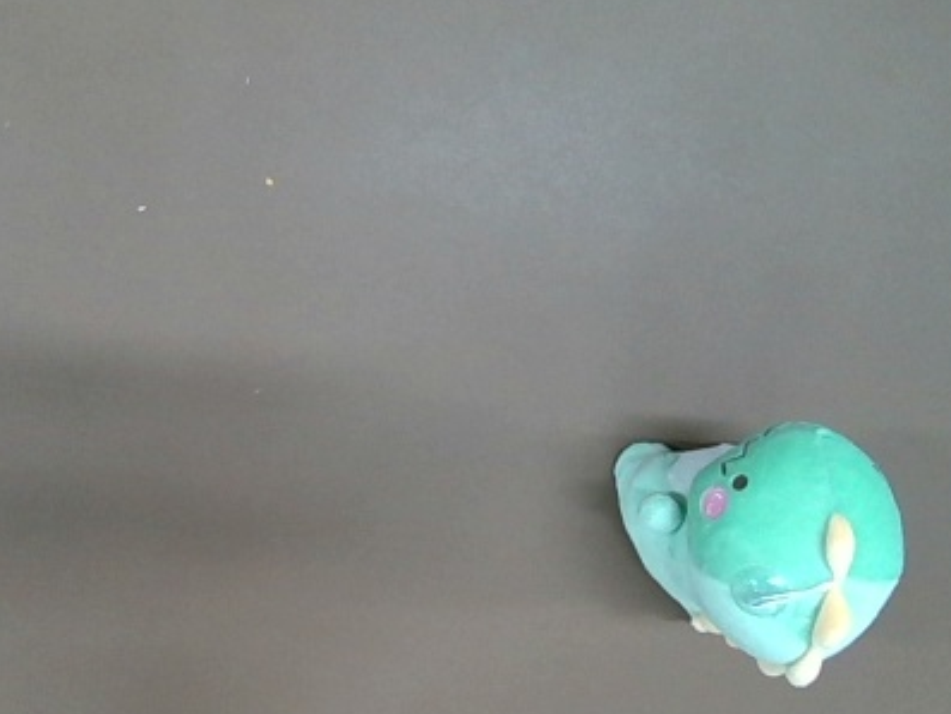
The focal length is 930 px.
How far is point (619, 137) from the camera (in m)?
0.572
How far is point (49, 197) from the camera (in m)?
0.593
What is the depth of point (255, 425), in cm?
62.1
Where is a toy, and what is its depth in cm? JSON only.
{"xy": [774, 535], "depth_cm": 45.0}
